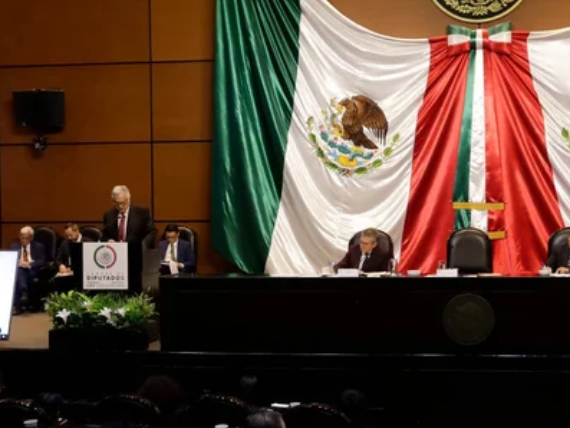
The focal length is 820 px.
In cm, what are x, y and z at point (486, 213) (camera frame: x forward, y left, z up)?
(717, -178, 1)

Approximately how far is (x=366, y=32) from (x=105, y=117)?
9.26 feet

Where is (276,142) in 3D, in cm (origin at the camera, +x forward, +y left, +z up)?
(761, 8, 66)

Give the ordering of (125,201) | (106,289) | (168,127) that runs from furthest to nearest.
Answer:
(168,127), (125,201), (106,289)

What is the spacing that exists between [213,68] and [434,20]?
2.18 meters

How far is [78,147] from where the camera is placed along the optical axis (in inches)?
335

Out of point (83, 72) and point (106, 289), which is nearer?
point (106, 289)

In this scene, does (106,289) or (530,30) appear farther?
(530,30)

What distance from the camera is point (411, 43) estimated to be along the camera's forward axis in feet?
24.4

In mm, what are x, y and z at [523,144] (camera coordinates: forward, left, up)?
(7152, -2118, 619)

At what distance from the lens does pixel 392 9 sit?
25.5 feet

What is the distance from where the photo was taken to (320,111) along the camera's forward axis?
25.0 ft

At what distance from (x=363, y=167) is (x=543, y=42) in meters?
1.96

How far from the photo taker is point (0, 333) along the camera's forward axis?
18.0 feet

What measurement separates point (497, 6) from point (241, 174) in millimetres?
2844

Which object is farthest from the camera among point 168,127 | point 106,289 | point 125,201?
point 168,127

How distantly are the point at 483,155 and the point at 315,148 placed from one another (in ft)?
5.08

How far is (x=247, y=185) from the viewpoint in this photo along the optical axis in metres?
7.62

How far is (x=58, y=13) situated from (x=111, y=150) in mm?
1502

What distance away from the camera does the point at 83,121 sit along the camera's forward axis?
27.9ft

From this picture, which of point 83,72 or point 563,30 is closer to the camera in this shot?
point 563,30

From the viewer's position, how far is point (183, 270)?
7.57 meters

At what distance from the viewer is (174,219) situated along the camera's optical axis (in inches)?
326
